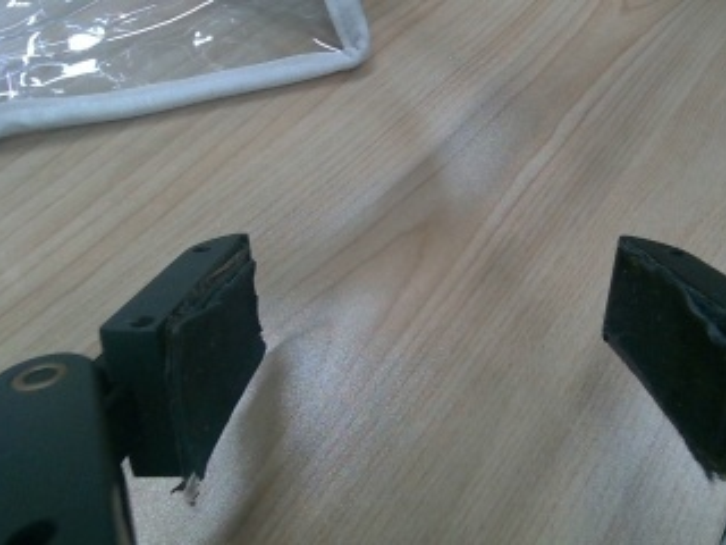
which nearer the surface at (x=659, y=516) vs the surface at (x=473, y=123): the surface at (x=659, y=516)
which nearer the surface at (x=330, y=450) vs the surface at (x=153, y=101): the surface at (x=330, y=450)
which nearer the surface at (x=123, y=144) vs the surface at (x=625, y=69): the surface at (x=123, y=144)
the surface at (x=343, y=439) camera range: 11.2 cm
Distance (the surface at (x=343, y=439), the surface at (x=473, y=123)): 10.6 cm
Euclidean distance the surface at (x=625, y=69) to the surface at (x=153, y=101): 16.2 cm
